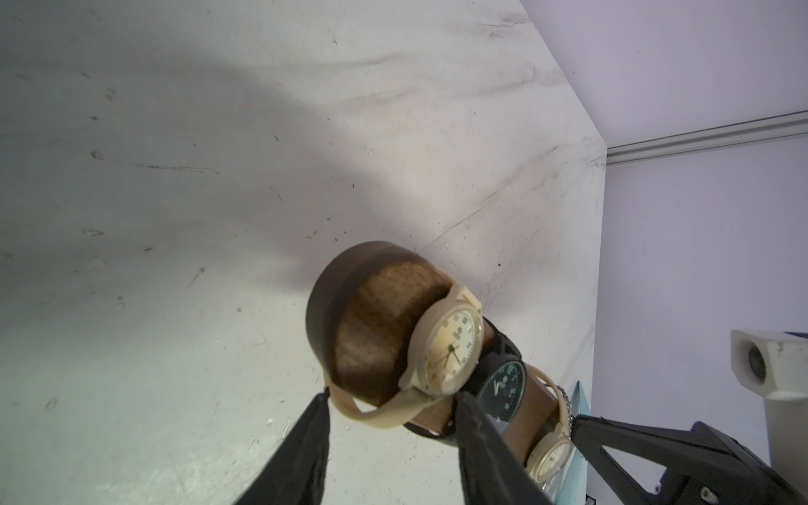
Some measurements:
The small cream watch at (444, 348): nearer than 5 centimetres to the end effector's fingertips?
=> yes
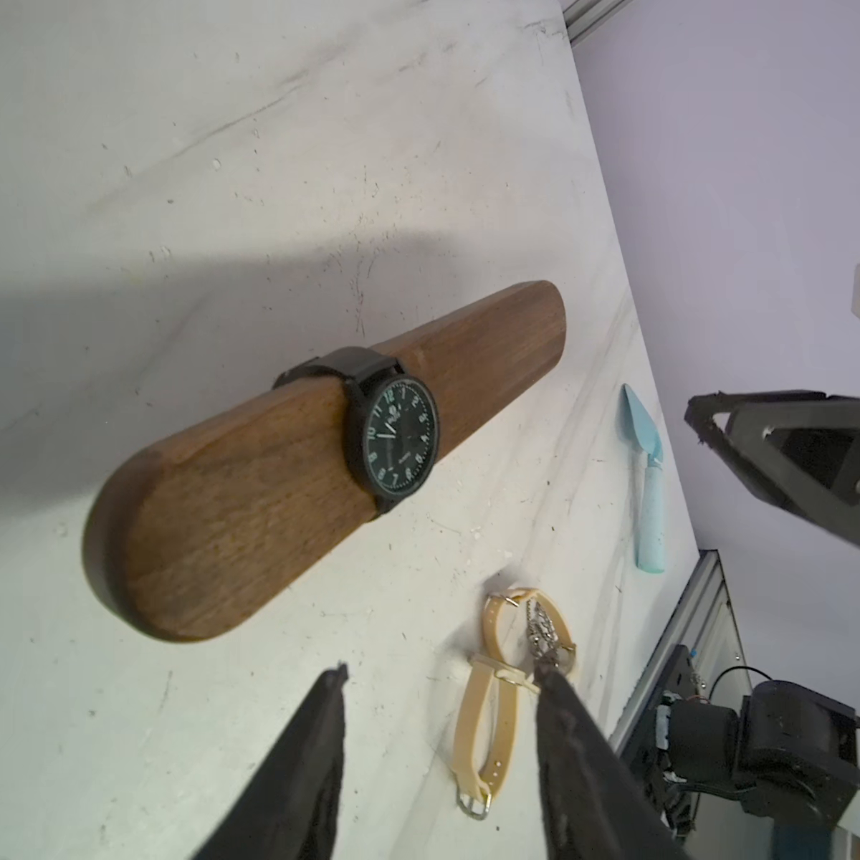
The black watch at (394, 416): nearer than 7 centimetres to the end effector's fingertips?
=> no
